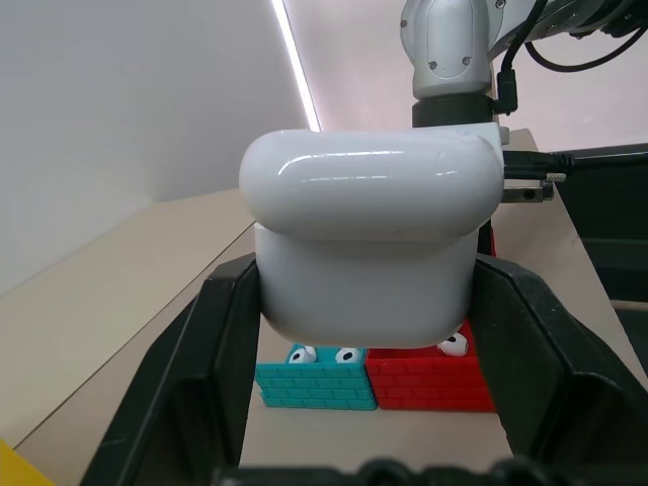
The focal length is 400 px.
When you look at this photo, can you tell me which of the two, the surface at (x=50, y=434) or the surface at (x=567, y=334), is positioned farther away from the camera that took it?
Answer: My answer is the surface at (x=50, y=434).
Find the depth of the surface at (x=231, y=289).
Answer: That's 8 cm.
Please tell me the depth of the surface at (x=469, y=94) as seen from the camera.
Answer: Depth: 23 cm.
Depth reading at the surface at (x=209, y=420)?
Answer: Looks like 6 cm.
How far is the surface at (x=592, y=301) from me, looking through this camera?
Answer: I'd estimate 24 cm.
